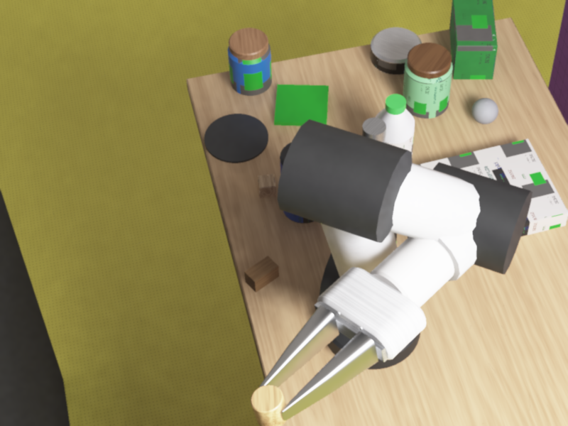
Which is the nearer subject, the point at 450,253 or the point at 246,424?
the point at 450,253

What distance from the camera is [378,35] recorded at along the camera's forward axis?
80.14 inches

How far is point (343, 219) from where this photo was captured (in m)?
1.279

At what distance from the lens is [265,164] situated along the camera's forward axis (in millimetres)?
1914

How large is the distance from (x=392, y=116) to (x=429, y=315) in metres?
0.297

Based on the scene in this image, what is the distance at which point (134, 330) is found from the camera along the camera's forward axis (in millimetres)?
2731

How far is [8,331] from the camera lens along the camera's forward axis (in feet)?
6.048

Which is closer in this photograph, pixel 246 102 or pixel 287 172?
pixel 287 172

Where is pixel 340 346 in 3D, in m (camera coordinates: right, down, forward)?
(0.077, 0.182, 1.663)

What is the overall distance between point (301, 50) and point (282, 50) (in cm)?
5.1

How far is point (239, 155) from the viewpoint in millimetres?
1921

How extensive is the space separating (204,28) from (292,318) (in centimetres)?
174.5

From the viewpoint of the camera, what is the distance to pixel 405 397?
1649 millimetres

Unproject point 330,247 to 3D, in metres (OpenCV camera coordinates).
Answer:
(0.055, 0.041, 1.449)

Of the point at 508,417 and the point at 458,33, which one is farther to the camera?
the point at 458,33

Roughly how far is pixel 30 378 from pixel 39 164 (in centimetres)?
112.0

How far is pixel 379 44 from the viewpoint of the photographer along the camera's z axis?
202.3 cm
